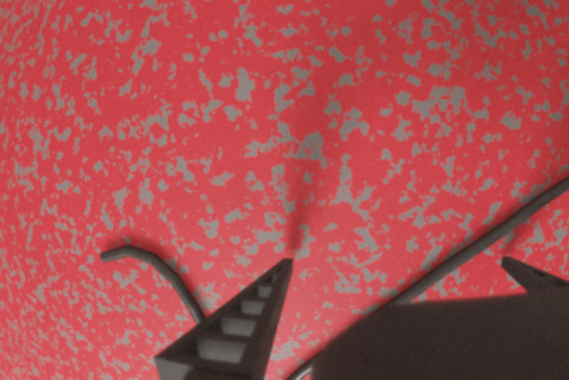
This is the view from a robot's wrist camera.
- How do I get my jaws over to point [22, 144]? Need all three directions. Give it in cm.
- Left: 20.1 cm, then up: 5.4 cm, then forward: 0.6 cm.
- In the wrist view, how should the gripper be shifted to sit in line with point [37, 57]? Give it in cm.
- Left: 18.8 cm, then up: 10.1 cm.
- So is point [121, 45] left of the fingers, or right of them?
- Left.
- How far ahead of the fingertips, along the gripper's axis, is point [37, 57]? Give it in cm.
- 0.6 cm.
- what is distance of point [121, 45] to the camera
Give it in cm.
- 11.4 cm.
